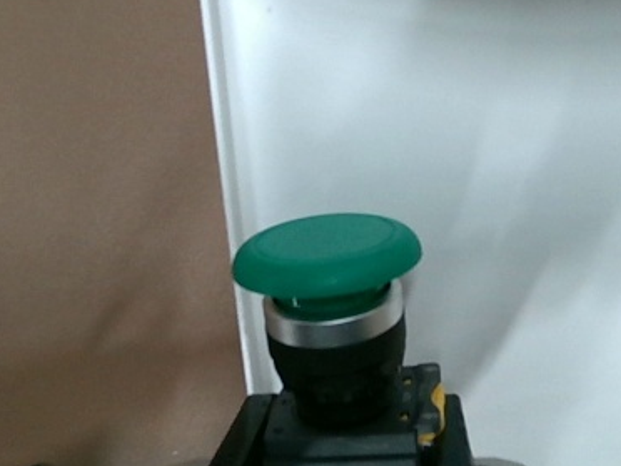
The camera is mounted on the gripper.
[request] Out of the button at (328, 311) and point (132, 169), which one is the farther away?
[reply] point (132, 169)
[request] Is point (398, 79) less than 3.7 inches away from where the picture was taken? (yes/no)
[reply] no
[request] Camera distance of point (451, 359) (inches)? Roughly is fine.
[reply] 8 inches
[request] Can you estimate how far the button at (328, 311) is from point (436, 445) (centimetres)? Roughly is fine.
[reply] 4 centimetres
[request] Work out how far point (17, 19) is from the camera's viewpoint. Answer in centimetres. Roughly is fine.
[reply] 25 centimetres
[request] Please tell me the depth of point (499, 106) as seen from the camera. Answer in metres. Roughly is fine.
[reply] 0.18 metres
